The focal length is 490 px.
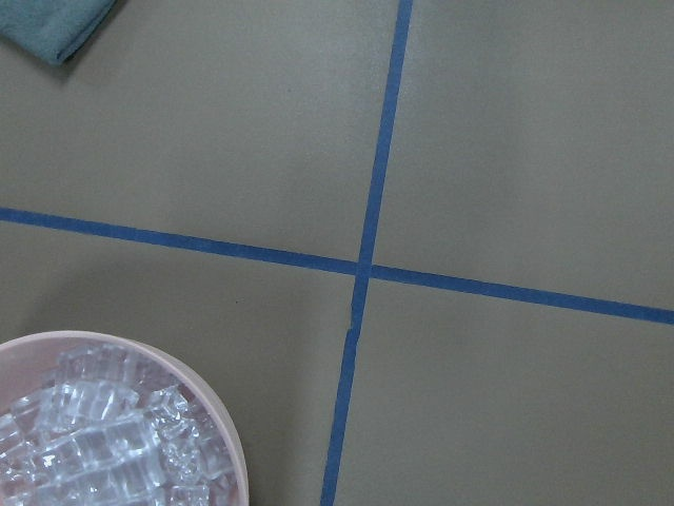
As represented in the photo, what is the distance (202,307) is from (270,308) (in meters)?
0.051

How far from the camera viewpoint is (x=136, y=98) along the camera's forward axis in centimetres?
37.5

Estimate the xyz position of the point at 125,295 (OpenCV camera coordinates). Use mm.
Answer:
(-160, 33, 366)

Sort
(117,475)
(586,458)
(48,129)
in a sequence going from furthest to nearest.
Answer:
(48,129), (586,458), (117,475)

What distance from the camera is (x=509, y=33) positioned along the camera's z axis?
14.51 inches

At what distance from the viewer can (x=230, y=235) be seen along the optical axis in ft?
1.201

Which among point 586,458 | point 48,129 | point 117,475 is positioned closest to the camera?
point 117,475

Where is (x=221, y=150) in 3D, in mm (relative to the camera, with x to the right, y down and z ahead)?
(-89, -77, 370)

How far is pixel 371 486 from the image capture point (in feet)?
1.155

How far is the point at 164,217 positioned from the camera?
0.368 metres

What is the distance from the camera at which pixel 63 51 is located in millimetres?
362

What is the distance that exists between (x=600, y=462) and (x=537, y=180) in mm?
208

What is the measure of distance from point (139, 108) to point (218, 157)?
73 mm

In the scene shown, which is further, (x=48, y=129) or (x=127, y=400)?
(x=48, y=129)

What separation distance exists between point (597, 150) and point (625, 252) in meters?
0.078

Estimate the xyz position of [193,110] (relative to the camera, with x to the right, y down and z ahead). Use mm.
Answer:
(-111, -108, 373)

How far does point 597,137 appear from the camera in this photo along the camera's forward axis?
1.187 feet

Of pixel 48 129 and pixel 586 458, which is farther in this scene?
pixel 48 129

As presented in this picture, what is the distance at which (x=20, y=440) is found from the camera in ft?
1.028

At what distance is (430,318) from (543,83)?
0.643ft

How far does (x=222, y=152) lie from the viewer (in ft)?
1.213

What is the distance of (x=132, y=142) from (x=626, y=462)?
1.423 feet
